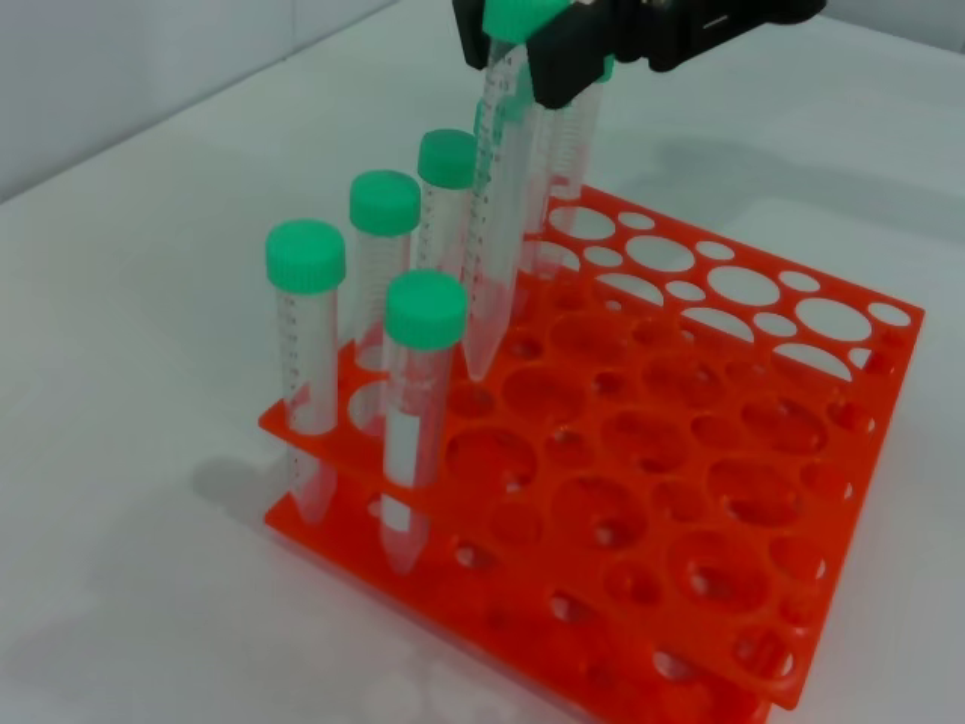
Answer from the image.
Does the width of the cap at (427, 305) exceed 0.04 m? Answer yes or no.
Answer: No.
